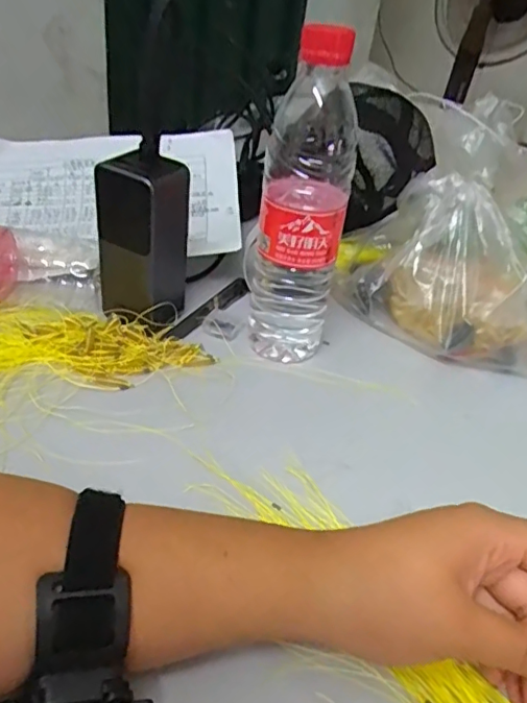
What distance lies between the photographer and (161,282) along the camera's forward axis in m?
0.462

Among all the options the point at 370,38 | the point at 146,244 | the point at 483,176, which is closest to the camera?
the point at 146,244

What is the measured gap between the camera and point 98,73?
1.441 meters

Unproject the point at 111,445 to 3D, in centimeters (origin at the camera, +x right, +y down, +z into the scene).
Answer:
(-10.0, 6.2, 37.6)

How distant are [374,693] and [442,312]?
0.306 metres

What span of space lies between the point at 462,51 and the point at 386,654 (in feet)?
6.964

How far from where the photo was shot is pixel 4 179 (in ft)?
1.951

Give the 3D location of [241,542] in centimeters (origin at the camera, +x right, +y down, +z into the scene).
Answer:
(-0.9, 8.1, 24.2)

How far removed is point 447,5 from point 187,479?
193.9 centimetres

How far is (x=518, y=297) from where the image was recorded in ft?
1.562

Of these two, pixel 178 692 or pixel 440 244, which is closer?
pixel 178 692

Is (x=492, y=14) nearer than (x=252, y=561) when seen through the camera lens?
No

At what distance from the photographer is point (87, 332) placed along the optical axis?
1.457ft

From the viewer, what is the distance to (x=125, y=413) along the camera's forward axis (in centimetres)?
40.3

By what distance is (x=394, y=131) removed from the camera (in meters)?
0.621

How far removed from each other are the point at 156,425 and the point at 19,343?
13.1cm

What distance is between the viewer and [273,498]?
0.357 m

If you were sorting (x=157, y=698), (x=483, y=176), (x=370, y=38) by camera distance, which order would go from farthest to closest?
(x=370, y=38) → (x=483, y=176) → (x=157, y=698)

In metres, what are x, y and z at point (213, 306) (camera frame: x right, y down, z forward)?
(-0.044, -0.039, 0.514)

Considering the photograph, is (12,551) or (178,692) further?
(178,692)

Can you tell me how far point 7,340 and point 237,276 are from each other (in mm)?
210

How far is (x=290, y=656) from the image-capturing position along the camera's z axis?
274mm

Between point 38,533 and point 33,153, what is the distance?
48.6 centimetres
